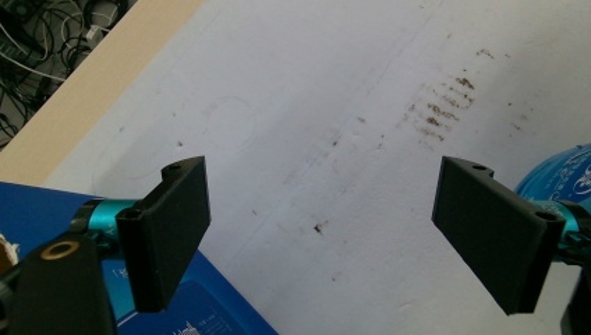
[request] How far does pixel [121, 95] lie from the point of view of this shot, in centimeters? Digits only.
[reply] 31.8
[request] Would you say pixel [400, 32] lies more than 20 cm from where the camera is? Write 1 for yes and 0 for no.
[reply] 1
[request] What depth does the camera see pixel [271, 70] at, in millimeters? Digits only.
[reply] 295
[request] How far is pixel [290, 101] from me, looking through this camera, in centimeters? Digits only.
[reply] 28.6
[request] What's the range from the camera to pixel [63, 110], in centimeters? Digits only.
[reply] 34.0
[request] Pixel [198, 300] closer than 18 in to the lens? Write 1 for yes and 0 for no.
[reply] 1
